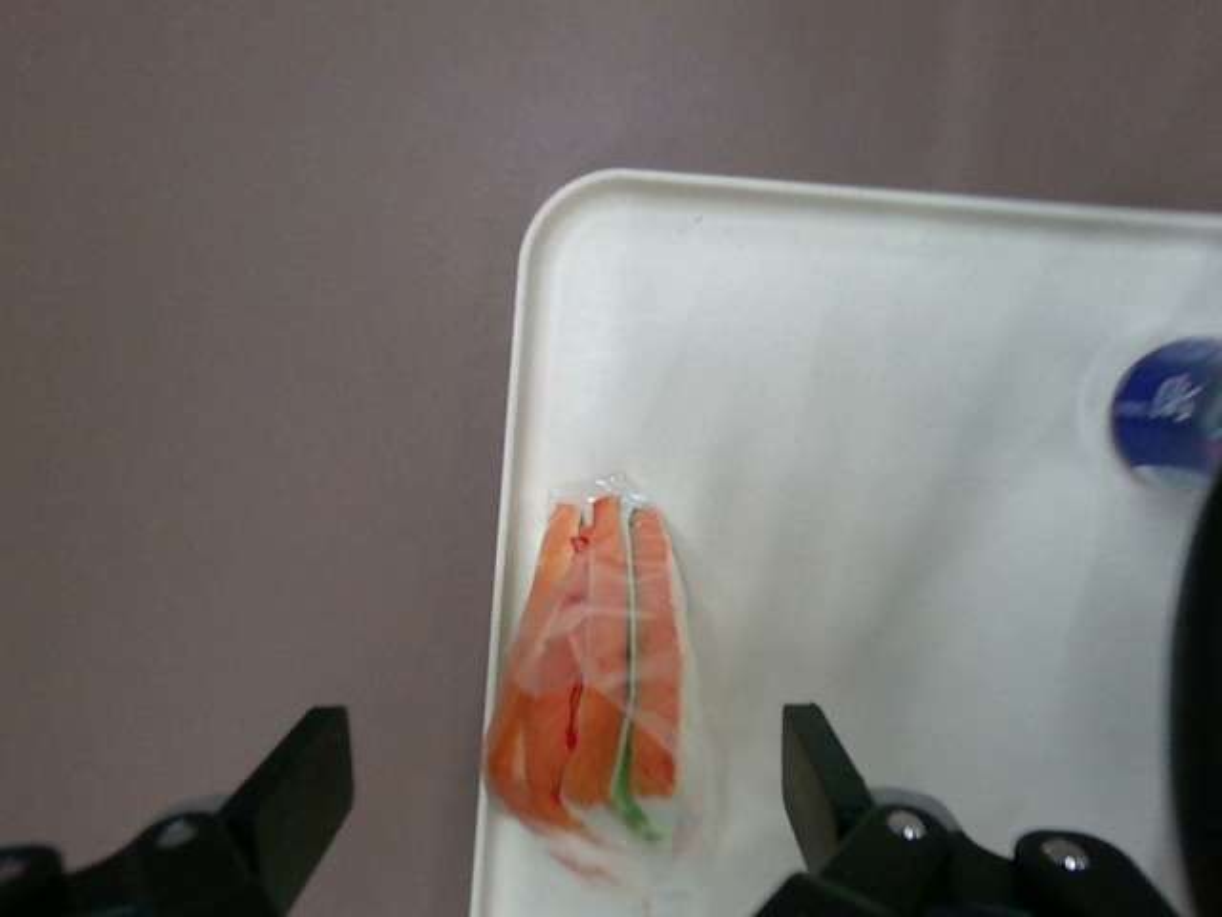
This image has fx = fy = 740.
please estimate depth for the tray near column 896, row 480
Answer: 0.254 meters.
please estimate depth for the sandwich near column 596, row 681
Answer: 0.205 meters.
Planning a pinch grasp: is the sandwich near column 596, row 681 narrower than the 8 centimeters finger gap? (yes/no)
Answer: Yes.
